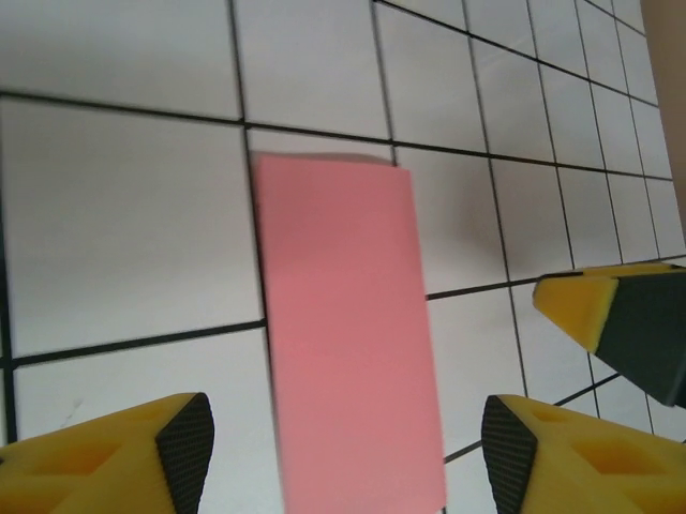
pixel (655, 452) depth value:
6.5 cm.
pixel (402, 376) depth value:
24.8 cm.
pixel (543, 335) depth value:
33.6 cm.
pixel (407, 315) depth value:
25.7 cm.
